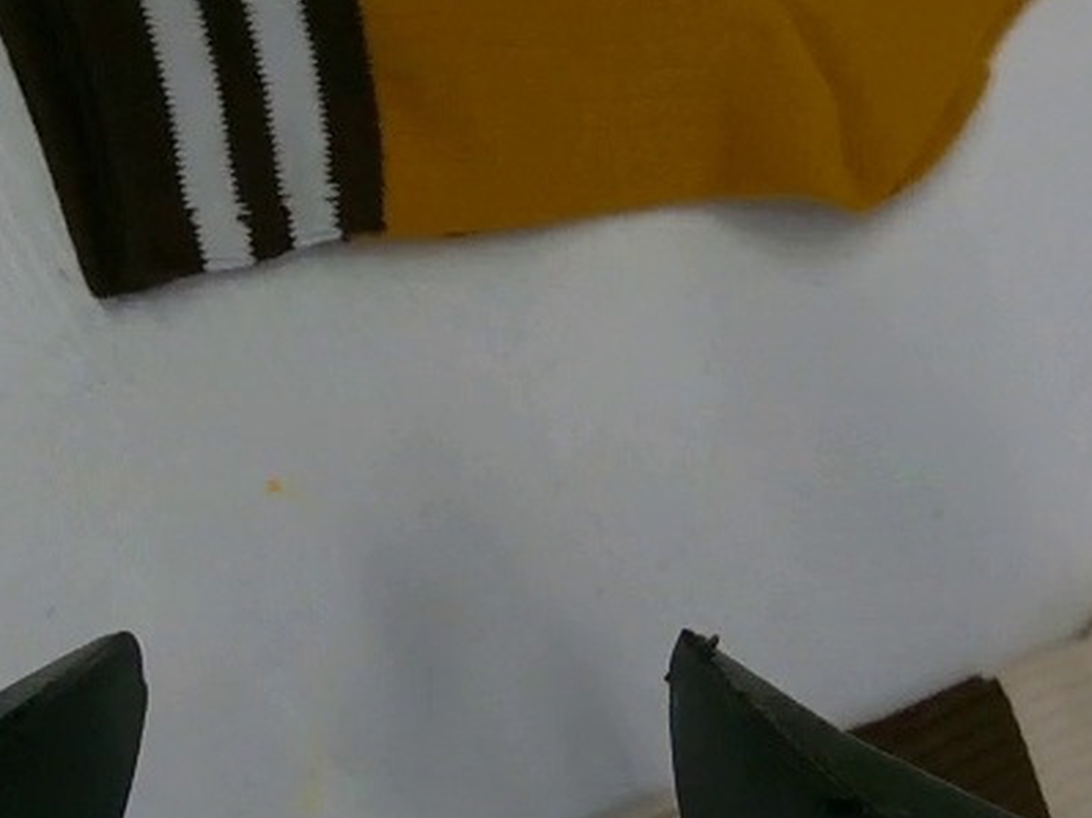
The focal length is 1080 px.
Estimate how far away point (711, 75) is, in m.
0.227
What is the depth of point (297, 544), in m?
0.239
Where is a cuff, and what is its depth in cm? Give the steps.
Pixel: (182, 20)
Edges: (32, 110), (361, 36)
Size in pixels = sqrt((361 - 32)**2 + (110 - 36)**2) = 337 px
Physical size ~ 6.7 cm
Distance = focal length * physical size / size in pixels = 1080 * 6.7 / 337 = 21.5 cm
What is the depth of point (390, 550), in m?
0.242
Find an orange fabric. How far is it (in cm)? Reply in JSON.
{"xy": [591, 42], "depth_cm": 22.3}
